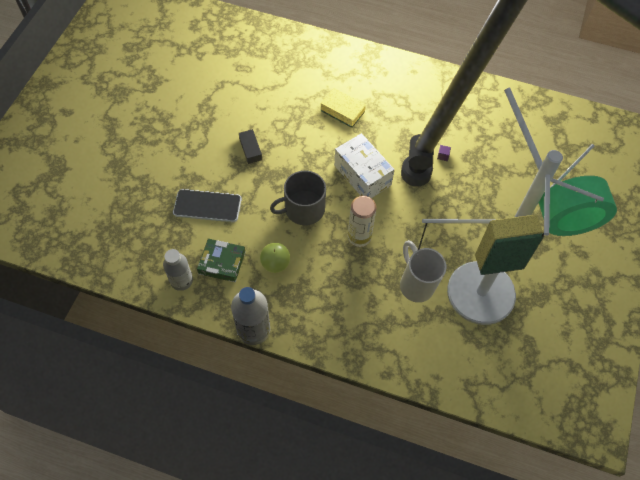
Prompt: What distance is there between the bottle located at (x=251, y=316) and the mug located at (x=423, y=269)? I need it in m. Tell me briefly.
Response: ~0.34 metres

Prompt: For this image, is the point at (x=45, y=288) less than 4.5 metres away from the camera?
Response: Yes

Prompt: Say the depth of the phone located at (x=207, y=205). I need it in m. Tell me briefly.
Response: About 1.57 metres.

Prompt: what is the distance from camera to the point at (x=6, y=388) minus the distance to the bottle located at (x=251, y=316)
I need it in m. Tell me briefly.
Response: 0.35 metres more distance.

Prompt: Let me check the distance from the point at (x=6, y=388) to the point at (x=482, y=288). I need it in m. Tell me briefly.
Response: Roughly 1.13 metres.

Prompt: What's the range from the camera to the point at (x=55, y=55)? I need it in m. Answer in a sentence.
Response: I'd say 1.79 metres.

